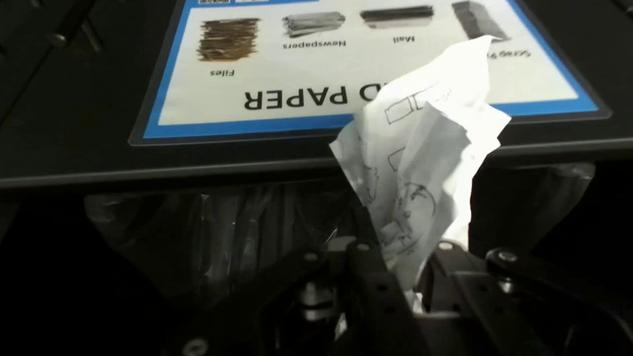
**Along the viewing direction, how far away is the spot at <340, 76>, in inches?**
10.0 inches.

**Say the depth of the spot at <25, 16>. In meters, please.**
It's 0.314 meters away.

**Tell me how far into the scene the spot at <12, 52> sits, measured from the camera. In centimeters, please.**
Roughly 28.2 centimeters.

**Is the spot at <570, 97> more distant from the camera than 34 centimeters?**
no

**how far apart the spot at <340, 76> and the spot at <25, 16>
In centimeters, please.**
Somewhere around 28.0 centimeters.

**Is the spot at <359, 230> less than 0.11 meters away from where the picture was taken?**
no

